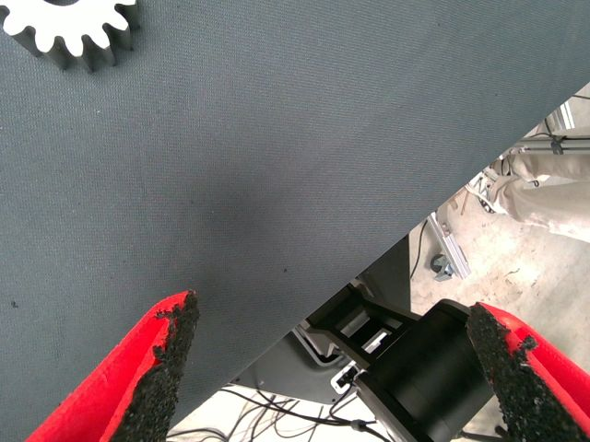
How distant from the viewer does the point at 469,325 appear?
0.098 m

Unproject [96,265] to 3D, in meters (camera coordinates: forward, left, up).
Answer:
(0.141, 0.081, -0.016)

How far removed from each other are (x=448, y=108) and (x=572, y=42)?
0.103m

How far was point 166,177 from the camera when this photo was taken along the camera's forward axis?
14.6 centimetres

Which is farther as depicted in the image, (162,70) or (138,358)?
(162,70)

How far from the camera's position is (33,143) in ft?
0.416

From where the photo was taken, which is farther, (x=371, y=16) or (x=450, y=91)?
(x=450, y=91)

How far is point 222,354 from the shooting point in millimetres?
169

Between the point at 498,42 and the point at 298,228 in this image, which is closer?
the point at 298,228

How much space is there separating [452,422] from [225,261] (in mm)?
393

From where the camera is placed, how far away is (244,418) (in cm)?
122.4

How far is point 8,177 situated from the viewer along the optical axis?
126 millimetres

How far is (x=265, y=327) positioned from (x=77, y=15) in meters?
0.142

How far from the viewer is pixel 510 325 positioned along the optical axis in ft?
0.266

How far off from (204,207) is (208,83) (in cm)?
5.1

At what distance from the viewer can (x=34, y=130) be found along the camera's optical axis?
4.97 inches

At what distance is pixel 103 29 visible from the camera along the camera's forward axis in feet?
0.369

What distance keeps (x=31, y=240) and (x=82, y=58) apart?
6.9 centimetres

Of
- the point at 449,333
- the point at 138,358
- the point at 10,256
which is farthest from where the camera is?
the point at 449,333

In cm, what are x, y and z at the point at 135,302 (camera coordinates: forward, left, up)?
(15.0, 7.0, -3.3)

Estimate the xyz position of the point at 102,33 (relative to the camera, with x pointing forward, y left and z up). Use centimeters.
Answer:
(11.0, 6.1, 5.9)

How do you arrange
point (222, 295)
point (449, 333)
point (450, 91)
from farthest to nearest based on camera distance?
point (449, 333)
point (450, 91)
point (222, 295)

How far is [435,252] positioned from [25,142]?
4.650ft
